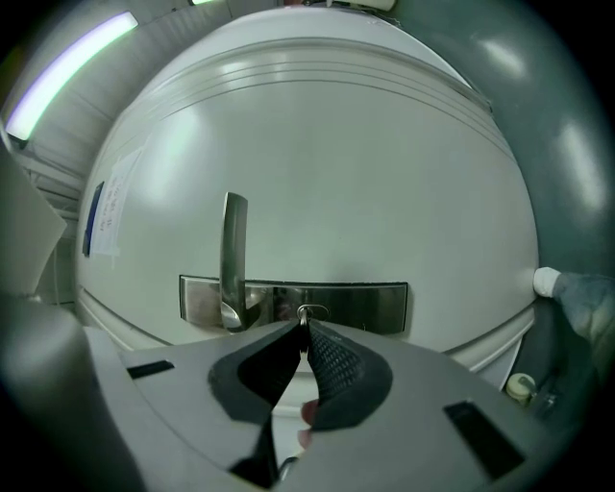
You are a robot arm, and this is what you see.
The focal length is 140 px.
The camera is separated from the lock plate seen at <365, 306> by 16.3cm.
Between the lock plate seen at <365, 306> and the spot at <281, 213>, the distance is 15.8cm.
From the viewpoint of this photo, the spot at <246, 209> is 13.4cm away.
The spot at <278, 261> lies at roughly 17.9cm from the camera.
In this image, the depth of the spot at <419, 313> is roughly 16.9cm.
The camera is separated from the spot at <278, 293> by 16.4cm.
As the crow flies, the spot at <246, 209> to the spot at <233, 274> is 6.4cm.
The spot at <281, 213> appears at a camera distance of 18.5cm.
